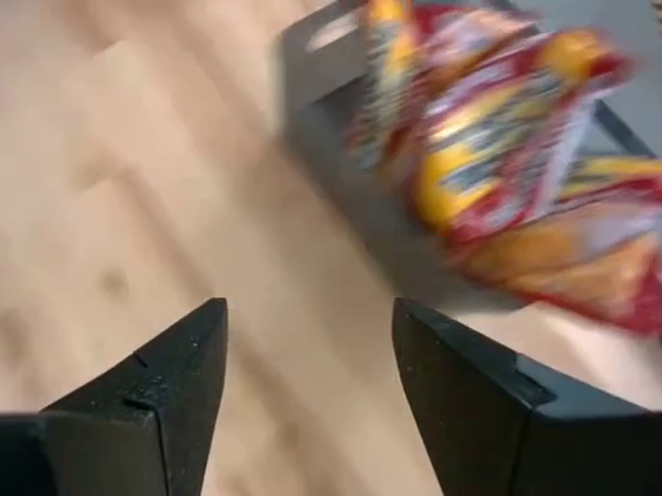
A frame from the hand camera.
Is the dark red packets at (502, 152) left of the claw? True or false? false
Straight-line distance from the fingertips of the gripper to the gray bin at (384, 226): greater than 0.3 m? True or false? false
